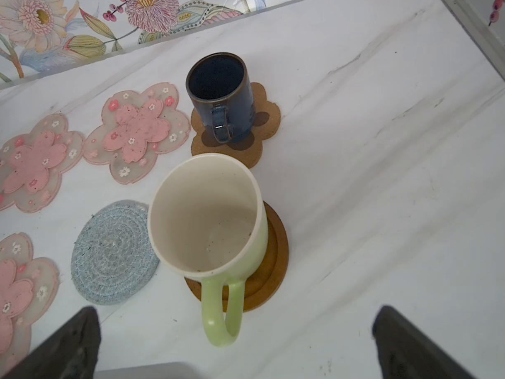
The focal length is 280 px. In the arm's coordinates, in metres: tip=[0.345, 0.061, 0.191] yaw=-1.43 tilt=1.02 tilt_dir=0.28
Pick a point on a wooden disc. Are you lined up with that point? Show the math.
Wooden disc: at (262, 284)
Spot straight below the gripper: (276, 332)
Error right in the image ≈ -0.009 m
Error up in the image ≈ 0.036 m
Image right, in the arm's axes = (cos(yaw), sin(yaw)) = (cos(-1.43), sin(-1.43)) = (0.140, -0.990)
Image up, in the arm's axes = (-sin(yaw), cos(yaw)) = (0.990, 0.140)
Move = error right · image right + error up · image up = -0.009 · (0.140, -0.990) + 0.036 · (0.990, 0.140) = (0.034, 0.014) m
New position = tip + move = (0.345, 0.061) + (0.034, 0.014) = (0.379, 0.075) m
Distance to move = √(0.034² + 0.014²) = 0.037 m
Lined up (within 0.02 m)? 0.037 ≥ 0.02, so no
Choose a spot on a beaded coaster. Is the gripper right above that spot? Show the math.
Beaded coaster: at (115, 262)
Spot straight below the gripper: (276, 332)
Error right in the image ≈ -0.167 m
Error up in the image ≈ 0.063 m
Image right, in the arm's axes = (cos(yaw), sin(yaw)) = (cos(-1.43), sin(-1.43)) = (0.140, -0.990)
Image up, in the arm's axes = (-sin(yaw), cos(yaw)) = (0.990, 0.140)
Move = error right · image right + error up · image up = -0.167 · (0.140, -0.990) + 0.063 · (0.990, 0.140) = (0.039, 0.174) m
New position = tip + move = (0.345, 0.061) + (0.039, 0.174) = (0.384, 0.235) m
Distance to move = √(0.039² + 0.174²) = 0.178 m
Lined up (within 0.02 m)? 0.178 ≥ 0.02, so no
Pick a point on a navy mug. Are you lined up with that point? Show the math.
Navy mug: at (217, 80)
Spot straight below the gripper: (276, 332)
Error right in the image ≈ -0.039 m
Error up in the image ≈ 0.228 m
Image right, in the arm's axes = (cos(yaw), sin(yaw)) = (cos(-1.43), sin(-1.43)) = (0.140, -0.990)
Image up, in the arm's axes = (-sin(yaw), cos(yaw)) = (0.990, 0.140)
Move = error right · image right + error up · image up = -0.039 · (0.140, -0.990) + 0.228 · (0.990, 0.140) = (0.220, 0.071) m
New position = tip + move = (0.345, 0.061) + (0.220, 0.071) = (0.565, 0.132) m
Distance to move = √(0.220² + 0.071²) = 0.231 m
Lined up (within 0.02 m)? 0.231 ≥ 0.02, so no
